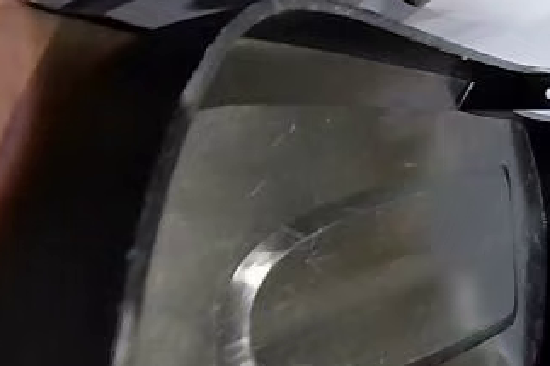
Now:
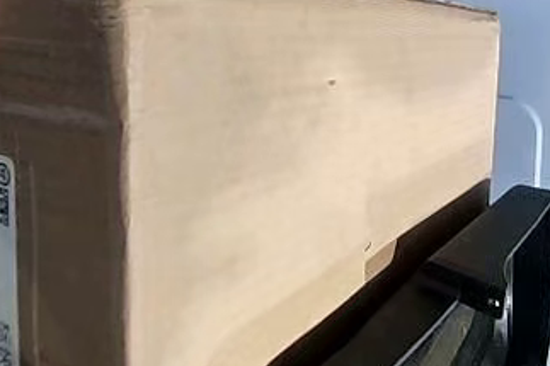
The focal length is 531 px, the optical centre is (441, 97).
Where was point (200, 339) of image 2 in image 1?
out of view
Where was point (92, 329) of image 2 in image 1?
out of view
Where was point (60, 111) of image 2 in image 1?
out of view
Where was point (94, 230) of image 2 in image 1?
out of view
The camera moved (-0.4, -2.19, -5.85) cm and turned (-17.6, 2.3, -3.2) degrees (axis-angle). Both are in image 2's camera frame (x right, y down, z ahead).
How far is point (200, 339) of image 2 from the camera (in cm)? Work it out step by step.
In image 1: out of view, so can't triangulate
Depth: about 16.0 cm
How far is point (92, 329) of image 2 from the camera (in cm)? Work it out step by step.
In image 1: out of view, so can't triangulate
Depth: about 14.9 cm
